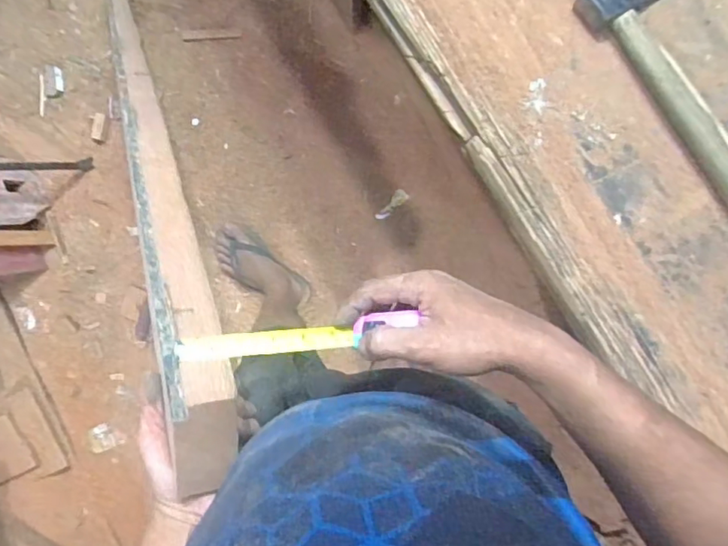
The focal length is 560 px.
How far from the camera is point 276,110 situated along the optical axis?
1.41m

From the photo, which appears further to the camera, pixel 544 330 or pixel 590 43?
pixel 590 43

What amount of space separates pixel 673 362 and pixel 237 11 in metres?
1.24

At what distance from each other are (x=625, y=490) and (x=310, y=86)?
1.23 metres

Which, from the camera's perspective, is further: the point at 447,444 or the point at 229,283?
the point at 229,283

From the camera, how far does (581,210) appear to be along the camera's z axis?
29.20 inches

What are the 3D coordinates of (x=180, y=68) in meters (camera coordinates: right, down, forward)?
(-0.460, -0.509, 1.395)

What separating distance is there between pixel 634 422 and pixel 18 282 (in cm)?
142.5

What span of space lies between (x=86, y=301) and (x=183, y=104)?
1.828 feet

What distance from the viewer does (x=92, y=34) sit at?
140.5cm

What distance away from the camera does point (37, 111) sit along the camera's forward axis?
1.39 m

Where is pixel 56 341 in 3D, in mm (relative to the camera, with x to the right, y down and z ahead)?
(-777, 173, 1371)

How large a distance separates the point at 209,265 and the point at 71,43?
26.19 inches

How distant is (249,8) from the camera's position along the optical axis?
1405 millimetres

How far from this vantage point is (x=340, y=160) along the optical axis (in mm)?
1403

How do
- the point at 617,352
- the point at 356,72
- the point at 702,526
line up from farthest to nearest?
the point at 356,72 > the point at 617,352 > the point at 702,526

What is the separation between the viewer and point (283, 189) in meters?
1.40

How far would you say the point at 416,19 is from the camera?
76.5cm

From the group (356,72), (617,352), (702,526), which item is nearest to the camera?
(702,526)

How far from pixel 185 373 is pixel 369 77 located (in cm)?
112.1

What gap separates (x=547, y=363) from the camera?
381mm

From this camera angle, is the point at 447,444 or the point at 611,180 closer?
the point at 447,444

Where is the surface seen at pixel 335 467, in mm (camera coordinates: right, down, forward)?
(-18, 122, 346)
